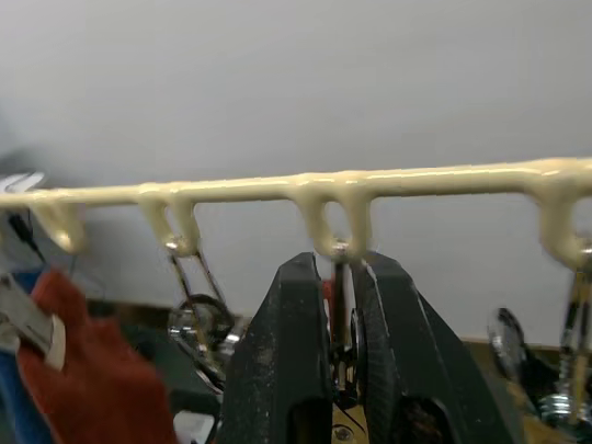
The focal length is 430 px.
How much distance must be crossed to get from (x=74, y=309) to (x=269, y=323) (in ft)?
0.445

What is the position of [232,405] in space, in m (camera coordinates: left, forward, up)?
(0.009, 0.062, -0.026)

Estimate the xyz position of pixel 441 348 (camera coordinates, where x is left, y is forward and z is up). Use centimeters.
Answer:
(-2.3, 6.7, -2.0)

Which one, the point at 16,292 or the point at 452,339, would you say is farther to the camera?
the point at 16,292

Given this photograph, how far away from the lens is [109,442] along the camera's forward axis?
165mm

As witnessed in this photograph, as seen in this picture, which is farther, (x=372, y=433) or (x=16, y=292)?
(x=16, y=292)

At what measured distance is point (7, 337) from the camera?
0.142 metres

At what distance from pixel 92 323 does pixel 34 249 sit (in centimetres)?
84.1

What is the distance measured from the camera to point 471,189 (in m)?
0.088

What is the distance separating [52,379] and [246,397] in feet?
0.402

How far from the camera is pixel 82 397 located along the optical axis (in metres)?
0.159

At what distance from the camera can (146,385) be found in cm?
19.1

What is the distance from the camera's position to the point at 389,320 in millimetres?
72

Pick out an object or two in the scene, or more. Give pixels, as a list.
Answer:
- metal clip (340, 337)

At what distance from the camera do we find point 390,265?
88 millimetres

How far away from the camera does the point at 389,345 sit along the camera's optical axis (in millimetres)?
67

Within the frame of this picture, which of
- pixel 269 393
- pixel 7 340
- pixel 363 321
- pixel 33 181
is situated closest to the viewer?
pixel 269 393

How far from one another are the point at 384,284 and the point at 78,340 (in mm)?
142
